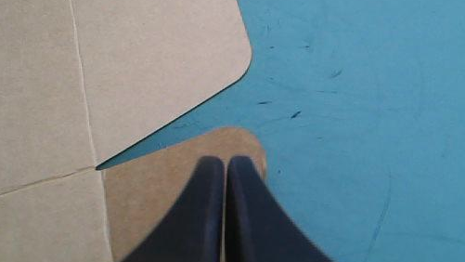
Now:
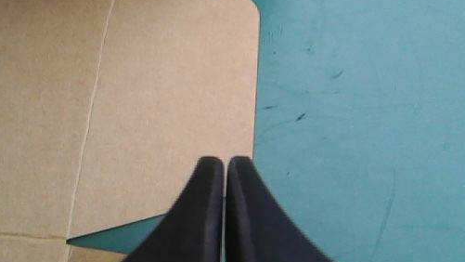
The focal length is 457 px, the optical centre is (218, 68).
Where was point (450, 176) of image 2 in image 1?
[448, 184]
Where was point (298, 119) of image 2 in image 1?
[292, 117]
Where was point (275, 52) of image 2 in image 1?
[273, 47]
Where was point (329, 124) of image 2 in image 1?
[325, 124]
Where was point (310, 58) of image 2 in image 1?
[309, 55]
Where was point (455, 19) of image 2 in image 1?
[459, 26]
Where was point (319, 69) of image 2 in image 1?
[318, 67]
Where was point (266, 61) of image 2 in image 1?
[264, 56]
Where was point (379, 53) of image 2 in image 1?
[380, 54]
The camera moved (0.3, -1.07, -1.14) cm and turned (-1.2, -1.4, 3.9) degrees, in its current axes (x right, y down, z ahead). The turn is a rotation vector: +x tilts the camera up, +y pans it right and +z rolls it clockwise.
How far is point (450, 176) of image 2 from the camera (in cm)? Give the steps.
Match in image 1: (448, 184)
Lens distortion: small
With the camera's turn undone = (448, 184) rotated by (1.2, 1.4, -3.9) degrees = (468, 159)
Disparity in x = 468 - 450 = 18 px
Pixels from centre = 468 - 218 = 250 px
Depth = (focal length * move right - pixels from centre * move ahead) / disparity = (457 * 0.3 - 250 * (-1.14)) / 18 = (137.1 - (-285)) / 18 = 422.1 / 18 = 23.5 cm
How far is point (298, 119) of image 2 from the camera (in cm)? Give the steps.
Match in image 1: (292, 117)
Lens distortion: small
With the camera's turn undone = (292, 117) rotated by (1.2, 1.4, -3.9) degrees = (306, 102)
Disparity in y = 102 - 119 = -17 px
Pixels from centre = 102 - 68 = 34 px
Depth = (focal length * move down - pixels from centre * move ahead) / disparity = (457 * (-1.07) - 34 * (-1.14)) / (-17) = (-488.99 - (-38.76)) / (-17) = -450.23 / (-17) = 26.5 cm
